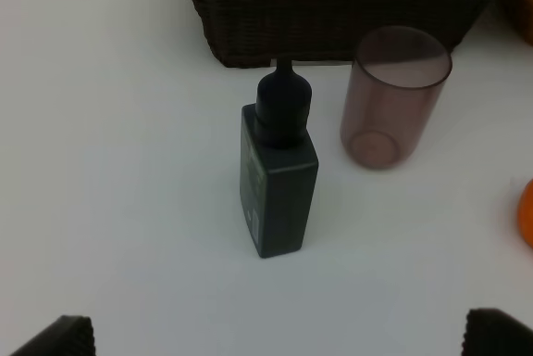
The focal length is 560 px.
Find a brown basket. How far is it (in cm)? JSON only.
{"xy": [263, 14], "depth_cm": 46.5}
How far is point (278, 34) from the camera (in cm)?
49.0
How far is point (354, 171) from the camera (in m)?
0.47
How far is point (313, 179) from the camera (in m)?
0.35
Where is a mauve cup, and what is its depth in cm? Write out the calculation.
Position in the image: (401, 69)
Opposite edges: (357, 162), (417, 29)
Apparent size = sqrt((417 - 357)**2 + (162 - 29)**2) = 146 px
True size ~ 11.1 cm
Depth = focal length * true size / apparent size = 560 * 11.1 / 146 = 42.6 cm
